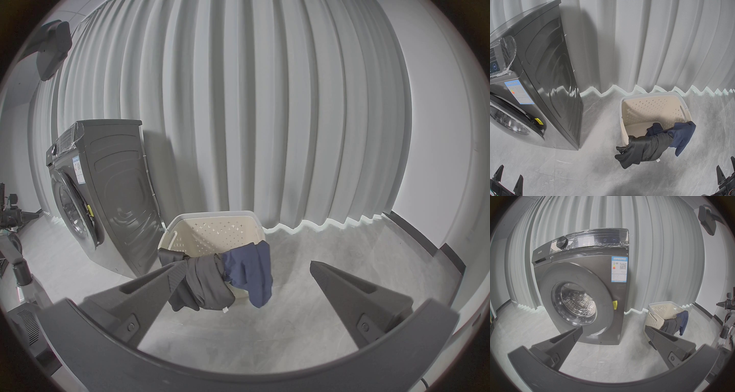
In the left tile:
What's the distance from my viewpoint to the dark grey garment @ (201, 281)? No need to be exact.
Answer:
37 cm
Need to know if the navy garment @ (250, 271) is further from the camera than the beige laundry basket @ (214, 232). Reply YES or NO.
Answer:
NO
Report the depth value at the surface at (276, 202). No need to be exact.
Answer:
94 cm
